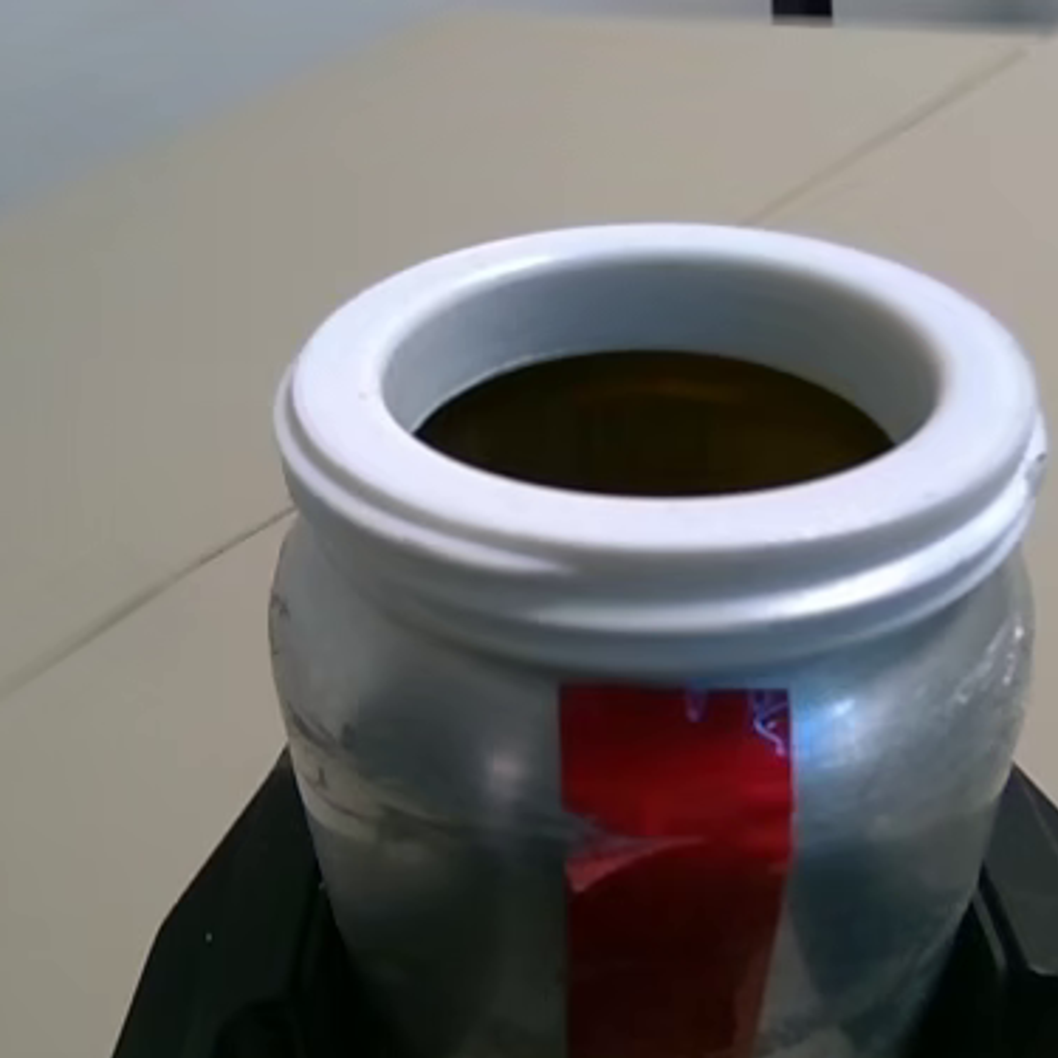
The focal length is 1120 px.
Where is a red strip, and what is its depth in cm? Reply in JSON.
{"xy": [672, 774], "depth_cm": 6.3}
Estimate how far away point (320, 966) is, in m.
0.083
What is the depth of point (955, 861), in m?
0.074
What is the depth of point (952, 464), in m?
0.064
